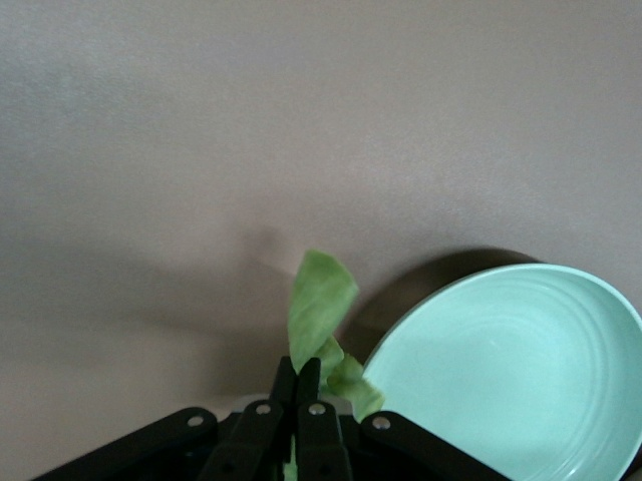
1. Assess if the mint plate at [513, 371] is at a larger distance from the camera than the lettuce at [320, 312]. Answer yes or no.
yes
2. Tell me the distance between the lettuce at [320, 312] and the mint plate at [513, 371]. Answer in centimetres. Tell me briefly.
It's about 16.0 cm.
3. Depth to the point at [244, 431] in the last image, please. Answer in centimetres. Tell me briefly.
10.5 cm or so.
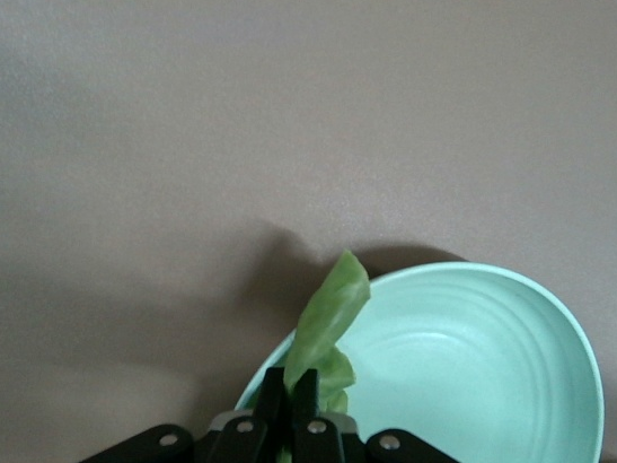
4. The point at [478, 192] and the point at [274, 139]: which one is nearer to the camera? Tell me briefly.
That's the point at [274, 139].
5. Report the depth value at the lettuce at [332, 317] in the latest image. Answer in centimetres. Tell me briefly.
14.9 cm.
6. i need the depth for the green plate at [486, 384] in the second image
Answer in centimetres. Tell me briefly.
Maybe 21.3 cm.
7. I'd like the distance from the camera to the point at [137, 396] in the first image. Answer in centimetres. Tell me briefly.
About 20.8 cm from the camera.
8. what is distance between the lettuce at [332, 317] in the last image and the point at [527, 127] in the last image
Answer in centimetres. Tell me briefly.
roughly 13.9 cm
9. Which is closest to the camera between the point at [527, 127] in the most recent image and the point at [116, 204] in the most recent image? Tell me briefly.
The point at [116, 204] in the most recent image, it seems.
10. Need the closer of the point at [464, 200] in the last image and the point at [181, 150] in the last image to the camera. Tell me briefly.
The point at [181, 150] in the last image is closer to the camera.
